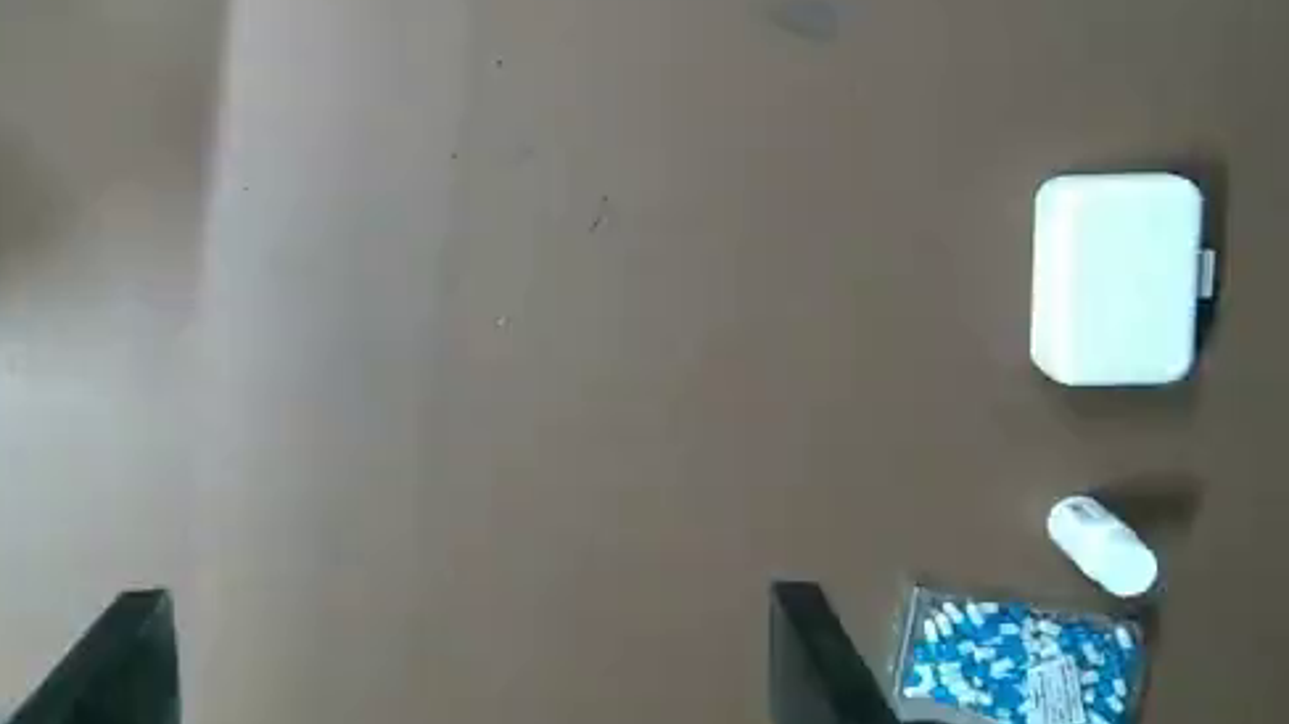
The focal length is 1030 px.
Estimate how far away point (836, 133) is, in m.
0.54
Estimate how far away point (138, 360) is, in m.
0.58
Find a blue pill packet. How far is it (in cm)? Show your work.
Position in the image: (1052, 675)
Edge pixels: (897, 652), (1142, 692)
Apparent size = √((1142 − 897)² + (692 − 652)²) = 248 px
Physical size ≈ 14.0 cm
Distance from the camera = focal length × physical size / apparent size = 1030 × 14.0 / 248 = 58.1 cm
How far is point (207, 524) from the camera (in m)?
0.59
